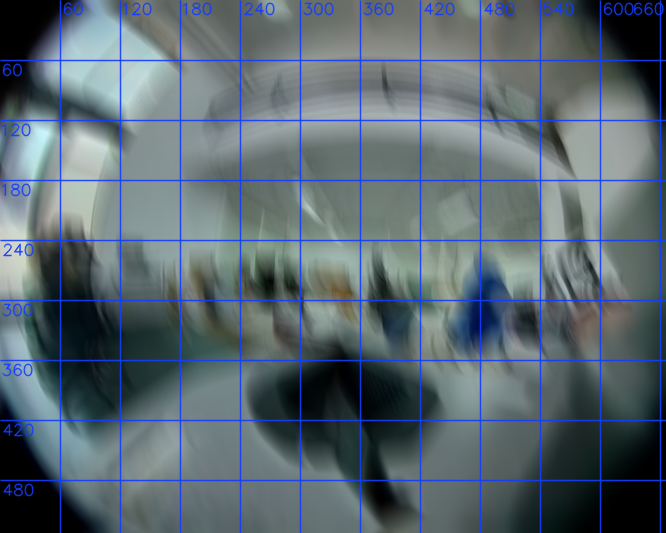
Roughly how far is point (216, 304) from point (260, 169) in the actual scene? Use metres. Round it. Taking depth into account, point (216, 304) and point (260, 169) are 2.7 m apart.
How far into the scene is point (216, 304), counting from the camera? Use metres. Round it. Point (216, 304) appears at a camera distance of 2.5 m.
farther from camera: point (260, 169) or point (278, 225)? When point (260, 169) and point (278, 225) are compared by camera distance, the farther is point (278, 225).
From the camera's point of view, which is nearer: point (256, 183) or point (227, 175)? The nearer to the camera, of point (256, 183) and point (227, 175), is point (227, 175).
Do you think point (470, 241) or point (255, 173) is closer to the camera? When point (470, 241) and point (255, 173) are compared by distance to the camera, the closer is point (255, 173).
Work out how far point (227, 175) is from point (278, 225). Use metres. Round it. Point (227, 175) and point (278, 225) sit about 2.5 m from each other.
